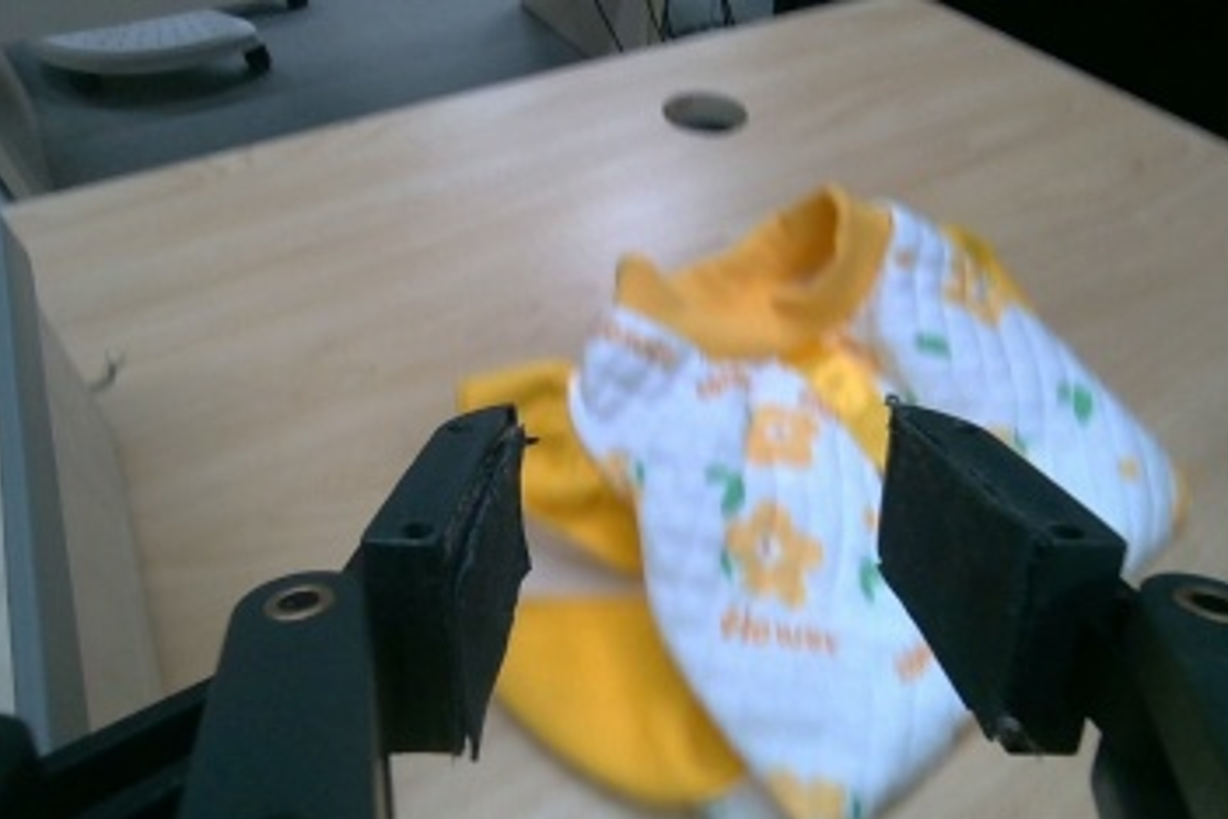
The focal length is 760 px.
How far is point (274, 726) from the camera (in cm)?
5.4
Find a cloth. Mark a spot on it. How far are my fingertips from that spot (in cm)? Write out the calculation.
Where the fingertips would meet: at (687, 470), depth ~ 11.4 cm
Cloth: at (708, 460), depth ~ 23.0 cm
Ahead = object depth - fingertip depth = 23.0 - 11.4 = 11.6 cm
Right of the fingertips ~ 1.6 cm
Down from the fingertips ~ 0.4 cm
Total distance = sqrt(ahead**2 + right**2 + down**2) = sqrt(11.6**2 + 1.6**2 + 0.4**2) = 11.7 cm
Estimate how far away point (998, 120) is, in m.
0.443
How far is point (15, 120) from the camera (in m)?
1.249
